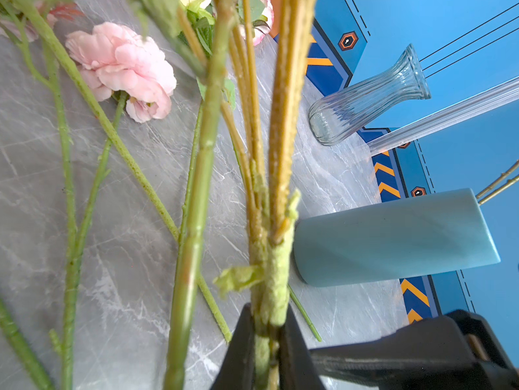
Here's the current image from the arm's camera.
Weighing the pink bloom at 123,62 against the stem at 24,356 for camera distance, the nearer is the stem.
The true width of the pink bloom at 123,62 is 0.067 m.
